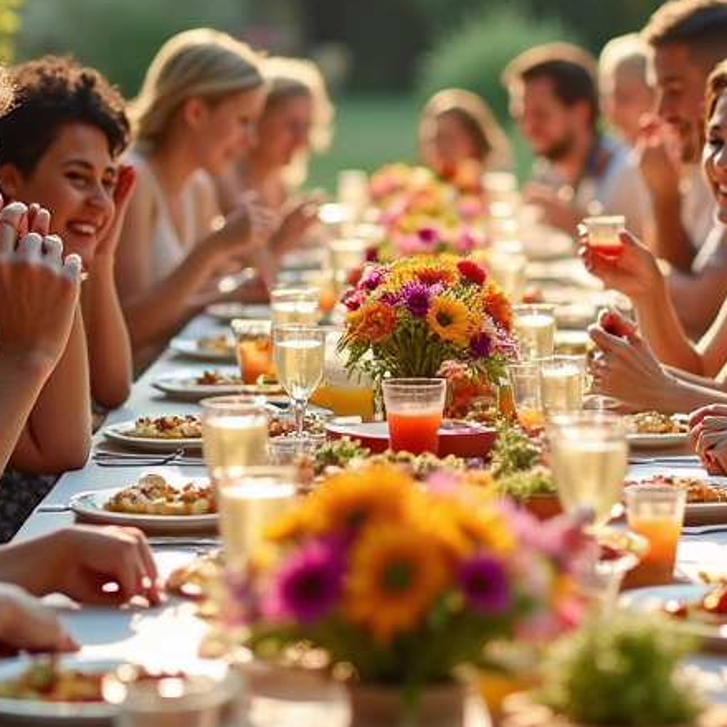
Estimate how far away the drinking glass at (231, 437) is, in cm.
242.4
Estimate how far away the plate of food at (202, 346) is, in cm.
478.7
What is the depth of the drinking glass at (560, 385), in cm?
294.5
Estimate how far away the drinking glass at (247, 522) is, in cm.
210.5
